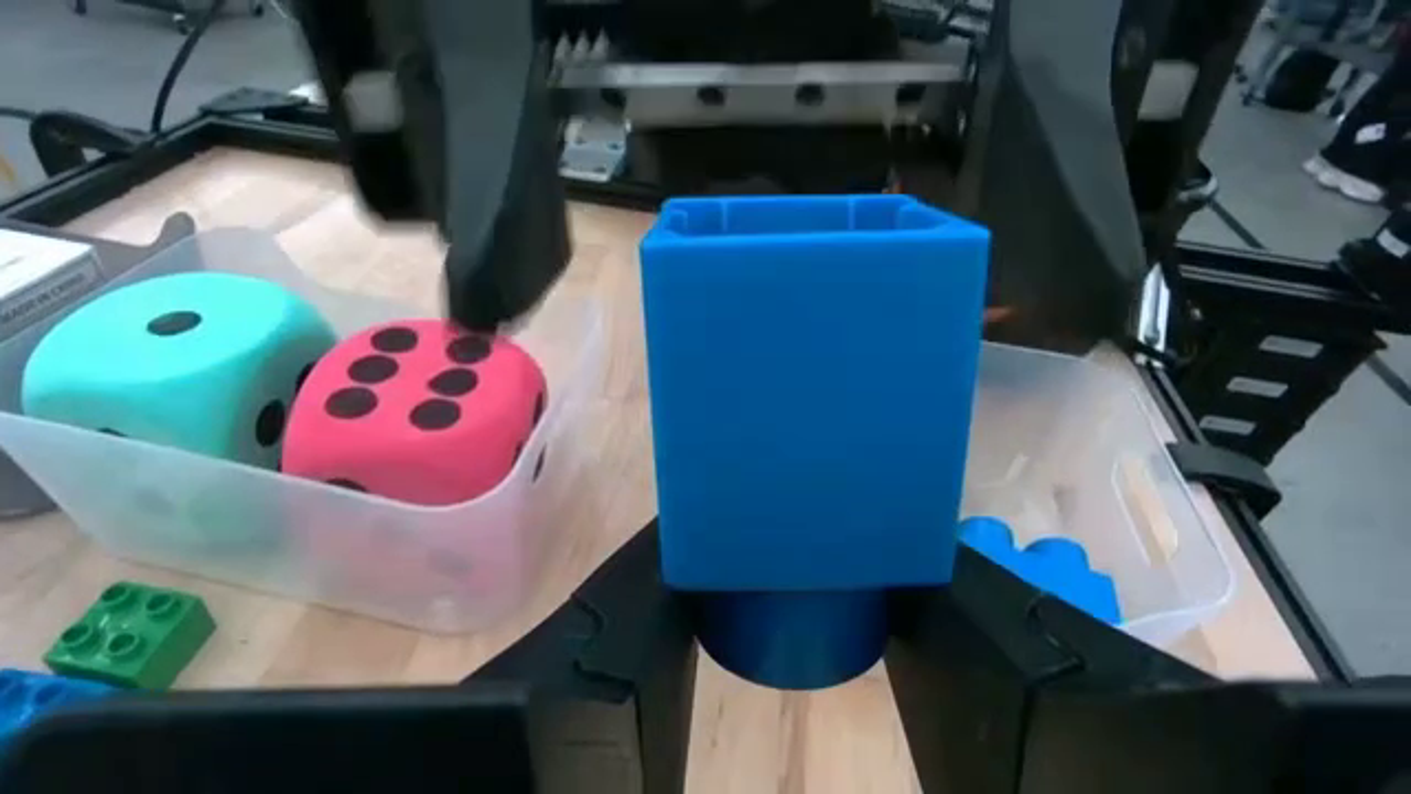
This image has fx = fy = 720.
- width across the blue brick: 3.1 cm
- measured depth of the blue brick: 6.9 cm
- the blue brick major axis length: 6.1 cm
